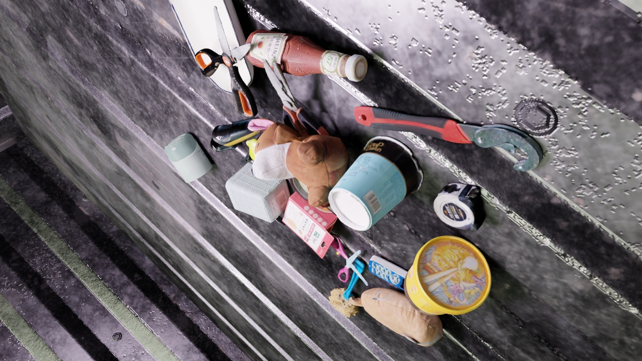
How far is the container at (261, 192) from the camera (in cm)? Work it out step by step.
Edges: (227, 180), (284, 210)
Physical size across the line of sight ≈ 14.2 cm
Apparent size = √((284 − 227)² + (210 − 180)²) = 64 px
Focal length ≈ 460 px
Depth = focal length × physical size ÷ apparent size = 460 × 14.2 ÷ 64 = 102.1 cm
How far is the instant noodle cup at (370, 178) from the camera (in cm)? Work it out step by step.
Edges: (333, 212), (410, 150)
Physical size across the line of sight ≈ 15.1 cm
Apparent size = √((410 − 333)² + (212 − 150)²) = 99 px
Depth = focal length × physical size ÷ apparent size = 460 × 15.1 ÷ 99 = 70.2 cm
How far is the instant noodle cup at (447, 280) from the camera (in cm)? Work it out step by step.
Edges: (405, 277), (491, 277)
Physical size across the line of sight ≈ 13.9 cm
Apparent size = 491 − 405 = 86 px
Depth = focal length × physical size ÷ apparent size = 460 × 13.9 ÷ 86 = 74.3 cm
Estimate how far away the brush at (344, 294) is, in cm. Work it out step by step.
Edges: (357, 258), (347, 317)
Physical size across the line of sight ≈ 14.1 cm
Apparent size = √((357 − 347)² + (317 − 258)²) = 60 px
Depth = focal length × physical size ÷ apparent size = 460 × 14.1 ÷ 60 = 108.1 cm
